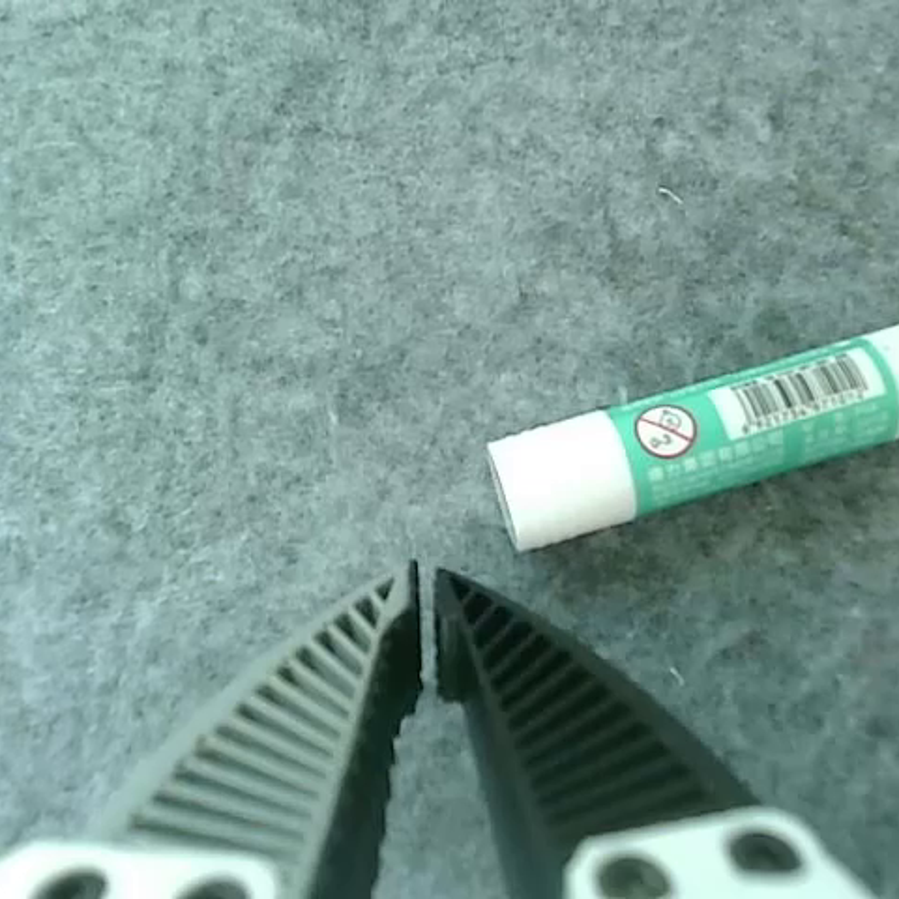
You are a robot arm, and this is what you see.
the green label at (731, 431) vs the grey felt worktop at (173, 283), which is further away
The grey felt worktop, I'd say.
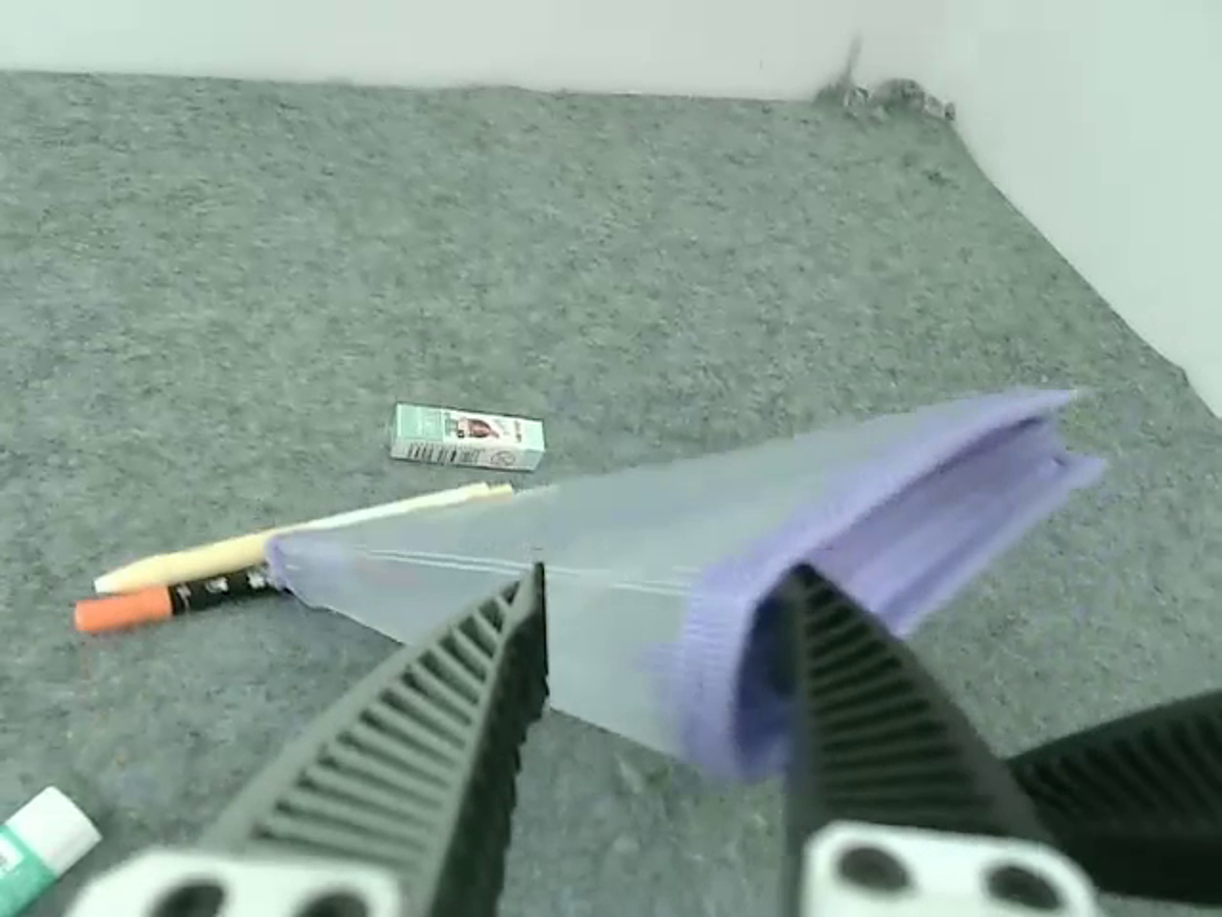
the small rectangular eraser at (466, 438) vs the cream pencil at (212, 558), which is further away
The small rectangular eraser, I'd say.
